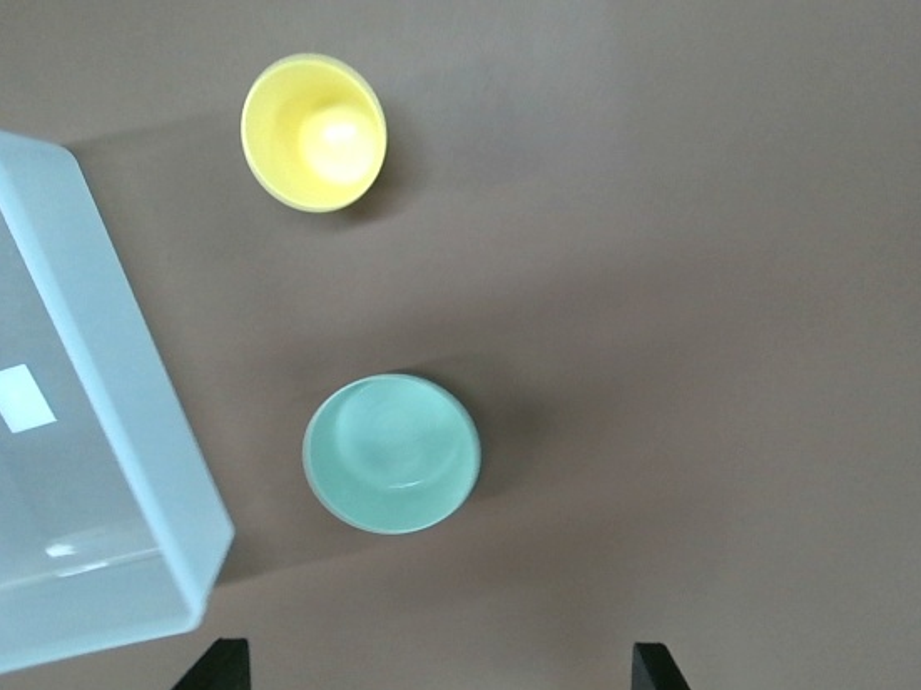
[request] Not the length, the width: how wide is the bowl seen at [391, 443]?
A. 9.7 inches B. 1.4 inches C. 2.6 inches D. 5.1 inches
[reply] D
